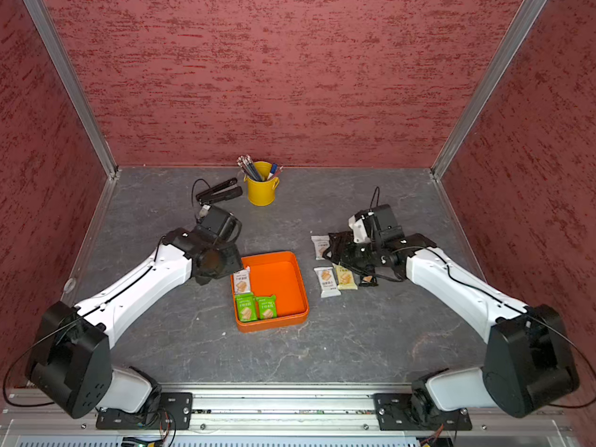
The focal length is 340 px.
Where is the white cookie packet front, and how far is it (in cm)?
(326, 279), 94.6 cm
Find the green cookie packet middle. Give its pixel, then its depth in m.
(267, 304), 0.898 m
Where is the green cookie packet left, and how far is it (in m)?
(246, 302), 0.883 m
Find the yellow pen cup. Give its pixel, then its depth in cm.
(260, 193), 109.3 cm
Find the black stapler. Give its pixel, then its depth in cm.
(229, 188), 114.9 cm
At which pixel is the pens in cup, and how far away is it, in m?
(245, 161), 1.016 m
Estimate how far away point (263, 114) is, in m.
1.094
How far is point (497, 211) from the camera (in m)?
0.975
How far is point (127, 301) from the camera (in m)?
0.476
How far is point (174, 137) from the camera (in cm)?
116.9
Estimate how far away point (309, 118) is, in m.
1.103
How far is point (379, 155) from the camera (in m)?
1.234
